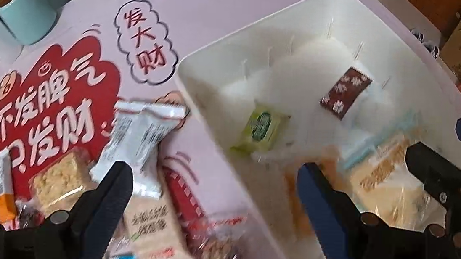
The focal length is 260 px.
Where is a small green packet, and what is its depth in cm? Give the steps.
Location: (266, 121)
Opposite edges: (248, 153), (274, 109)
Apparent size = sqrt((274 - 248)^2 + (153 - 109)^2) = 51 px
True size ≈ 6.0 cm
Distance from the camera = focal length * true size / apparent size = 260 * 6.0 / 51 = 30.6 cm
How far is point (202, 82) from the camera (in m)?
0.305
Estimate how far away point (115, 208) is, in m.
0.094
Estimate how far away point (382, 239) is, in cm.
6.1
